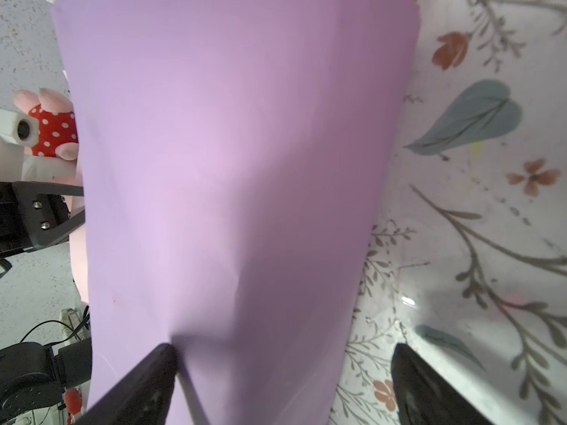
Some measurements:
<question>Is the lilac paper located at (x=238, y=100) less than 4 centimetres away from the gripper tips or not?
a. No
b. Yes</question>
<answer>a.</answer>
